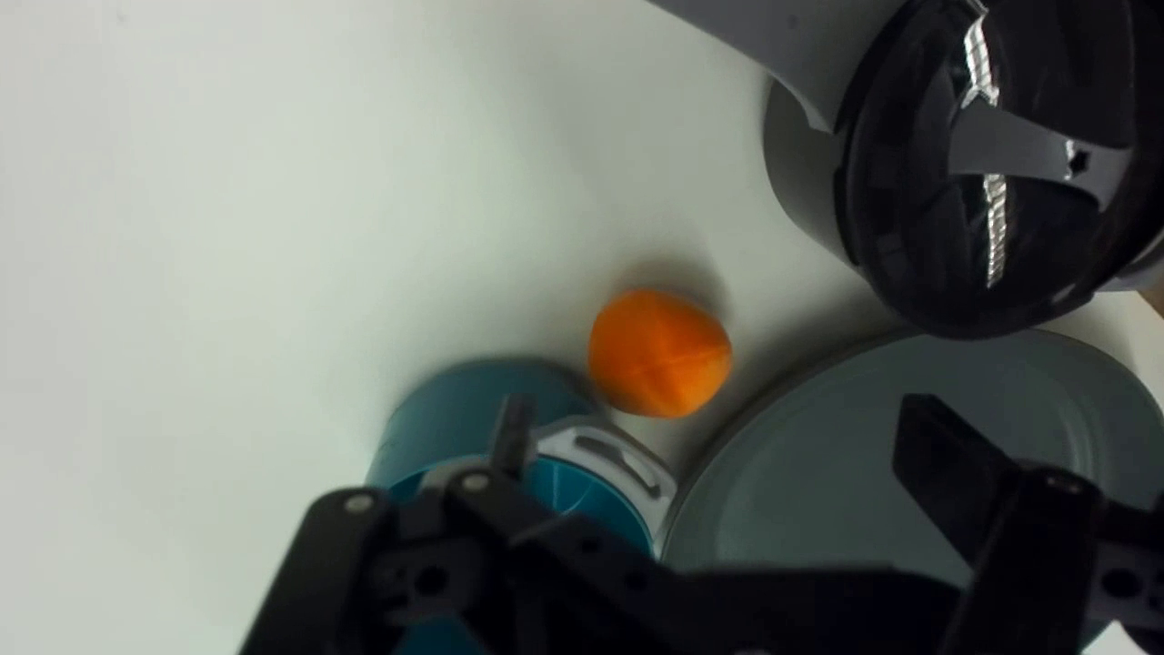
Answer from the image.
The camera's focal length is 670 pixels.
The camera sees the grey plate at (794, 501) at a depth of 33.8 centimetres.
The real width of the orange ball at (660, 347) is roughly 5.8 centimetres.
Relative to the camera, the orange ball at (660, 347) sits at a depth of 26.3 centimetres.
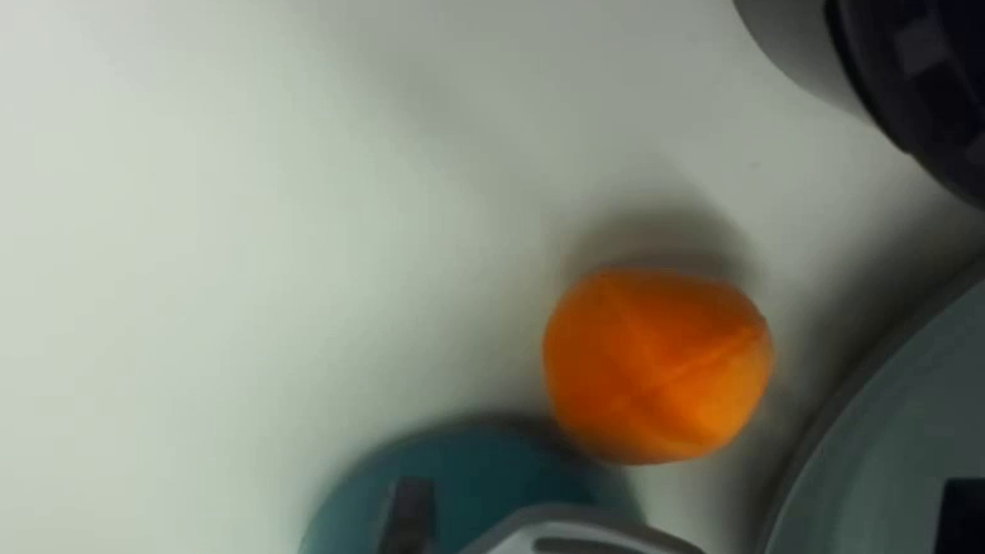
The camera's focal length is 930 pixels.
The camera sees the orange ball at (659, 352) at a depth of 22.8 centimetres.
